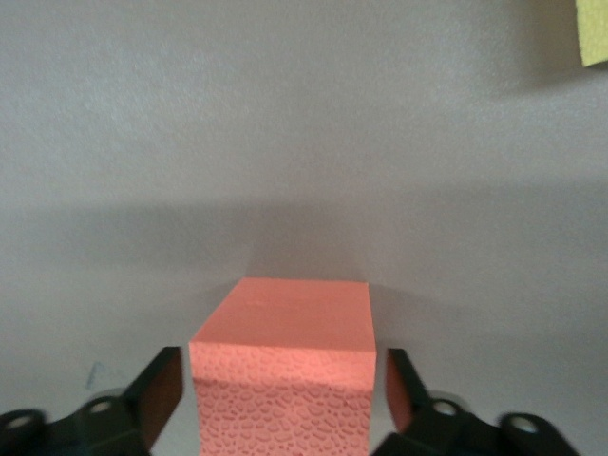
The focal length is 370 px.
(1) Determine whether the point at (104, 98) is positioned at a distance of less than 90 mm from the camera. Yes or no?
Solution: No
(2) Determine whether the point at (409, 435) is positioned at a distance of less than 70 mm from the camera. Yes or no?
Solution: No
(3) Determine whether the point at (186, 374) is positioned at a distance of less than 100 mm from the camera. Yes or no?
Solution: No
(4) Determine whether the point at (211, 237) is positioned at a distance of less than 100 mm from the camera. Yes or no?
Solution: No
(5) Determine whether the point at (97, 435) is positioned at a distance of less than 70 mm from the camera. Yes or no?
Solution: No
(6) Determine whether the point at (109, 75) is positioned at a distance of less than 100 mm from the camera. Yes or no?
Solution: No
